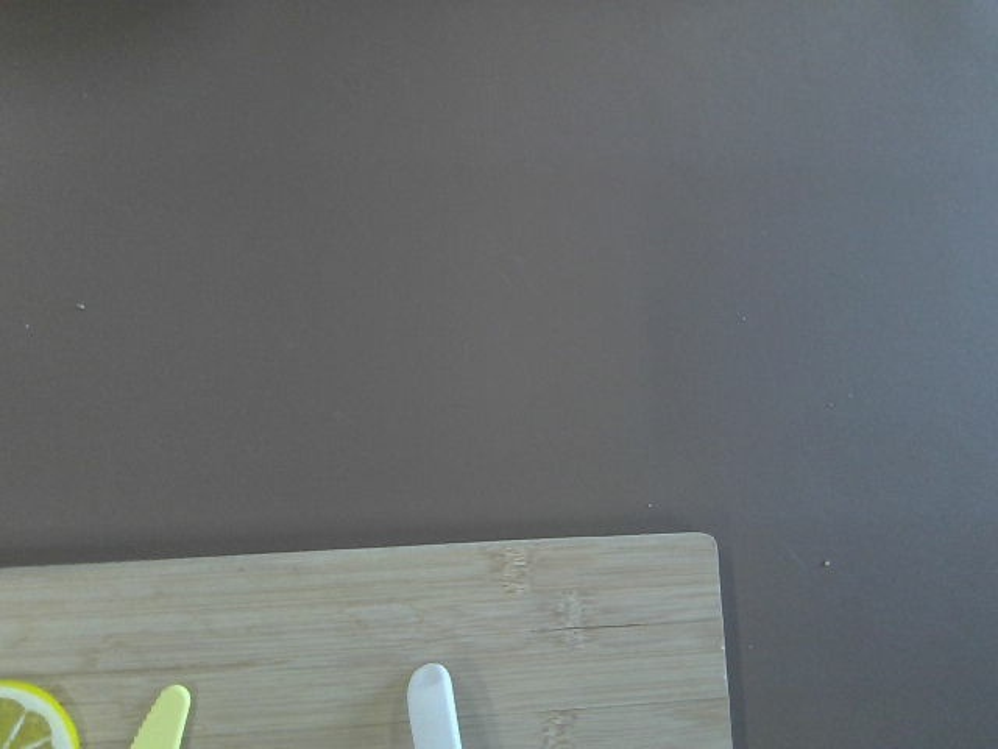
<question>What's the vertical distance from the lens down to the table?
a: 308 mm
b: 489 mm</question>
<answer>a</answer>
